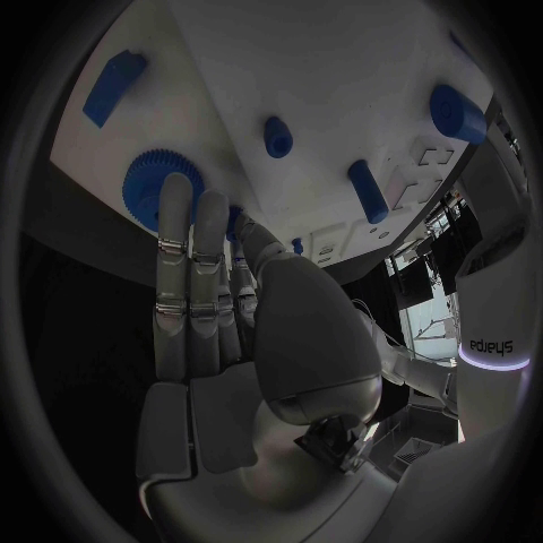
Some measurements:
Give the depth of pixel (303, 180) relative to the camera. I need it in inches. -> 4.0 inches
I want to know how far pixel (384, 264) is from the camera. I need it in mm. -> 1320 millimeters
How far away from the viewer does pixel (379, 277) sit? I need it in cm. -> 130.1 centimeters
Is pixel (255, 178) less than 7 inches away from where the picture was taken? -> yes
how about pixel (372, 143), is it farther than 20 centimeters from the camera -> no
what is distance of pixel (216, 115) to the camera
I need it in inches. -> 2.5 inches
